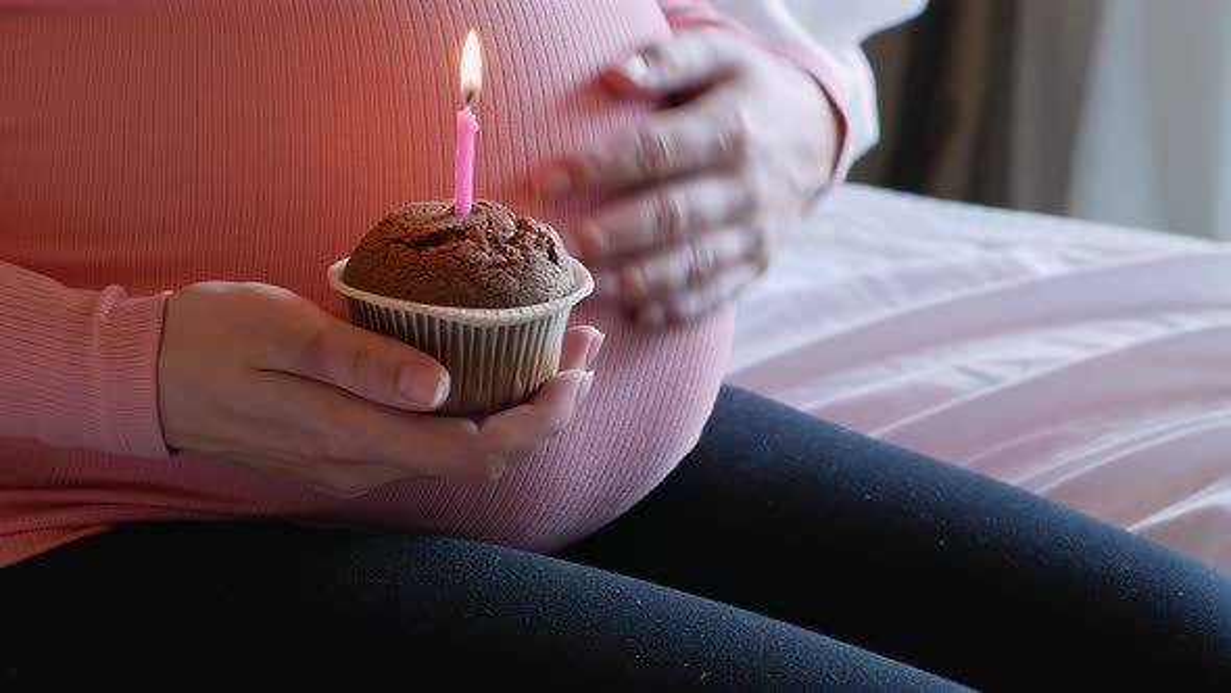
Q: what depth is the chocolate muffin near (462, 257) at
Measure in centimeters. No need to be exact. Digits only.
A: 64
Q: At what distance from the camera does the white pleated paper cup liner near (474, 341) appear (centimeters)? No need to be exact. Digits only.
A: 64
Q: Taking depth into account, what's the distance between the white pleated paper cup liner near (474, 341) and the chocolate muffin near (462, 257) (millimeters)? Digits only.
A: 24
